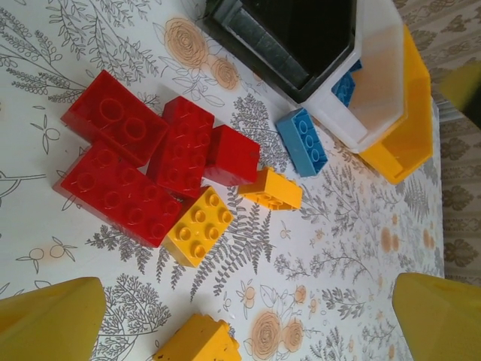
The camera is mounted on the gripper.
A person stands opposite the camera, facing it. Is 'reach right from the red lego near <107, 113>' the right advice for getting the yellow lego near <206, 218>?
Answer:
no
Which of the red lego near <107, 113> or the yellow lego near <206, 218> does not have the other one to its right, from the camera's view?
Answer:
the yellow lego
